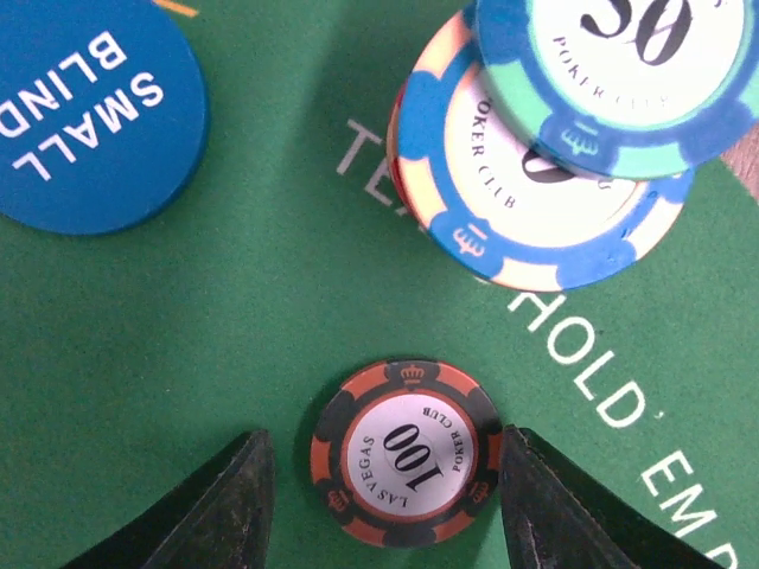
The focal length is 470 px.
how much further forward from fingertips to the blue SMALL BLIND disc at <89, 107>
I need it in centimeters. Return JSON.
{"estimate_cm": 2.1}
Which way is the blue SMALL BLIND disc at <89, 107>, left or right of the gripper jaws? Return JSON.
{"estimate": "left"}
